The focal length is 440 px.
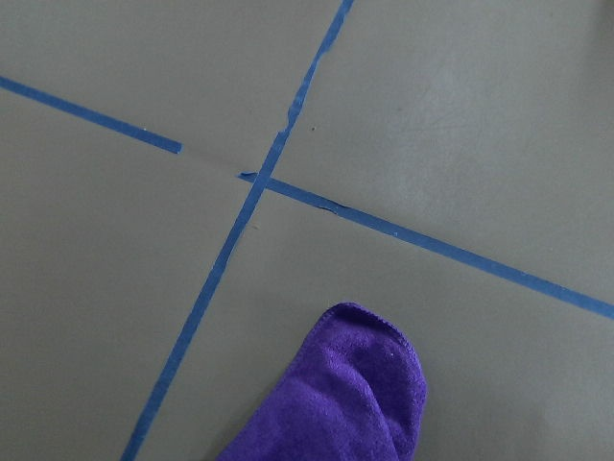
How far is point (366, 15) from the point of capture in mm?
396

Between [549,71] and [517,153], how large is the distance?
0.278ft

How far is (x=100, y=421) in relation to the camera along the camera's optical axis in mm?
305

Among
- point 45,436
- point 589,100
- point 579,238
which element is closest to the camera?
point 45,436

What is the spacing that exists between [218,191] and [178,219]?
1.47 inches

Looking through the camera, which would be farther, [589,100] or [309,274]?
[589,100]

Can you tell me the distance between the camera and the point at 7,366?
0.316 meters

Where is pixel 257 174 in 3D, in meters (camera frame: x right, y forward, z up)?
(-0.040, 0.354, 0.044)

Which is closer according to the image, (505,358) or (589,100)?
(505,358)

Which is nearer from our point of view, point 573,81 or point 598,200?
point 598,200

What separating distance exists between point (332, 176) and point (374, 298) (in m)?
0.101

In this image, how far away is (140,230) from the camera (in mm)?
343

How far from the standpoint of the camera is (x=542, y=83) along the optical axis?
1.227 feet

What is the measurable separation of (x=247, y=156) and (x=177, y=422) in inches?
8.00

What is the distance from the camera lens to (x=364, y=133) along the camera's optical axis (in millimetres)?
363

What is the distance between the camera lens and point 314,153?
359mm

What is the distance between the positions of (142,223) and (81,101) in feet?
0.414

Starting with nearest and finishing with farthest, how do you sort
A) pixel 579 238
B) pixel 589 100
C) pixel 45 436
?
pixel 45 436 → pixel 579 238 → pixel 589 100

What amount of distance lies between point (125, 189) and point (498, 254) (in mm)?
293

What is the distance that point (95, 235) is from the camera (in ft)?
1.124

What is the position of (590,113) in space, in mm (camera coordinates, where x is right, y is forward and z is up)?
(233, 365, 95)

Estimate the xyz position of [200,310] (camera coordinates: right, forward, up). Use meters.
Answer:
(-0.079, 0.325, -0.060)

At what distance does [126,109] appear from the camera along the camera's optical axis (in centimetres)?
37.3
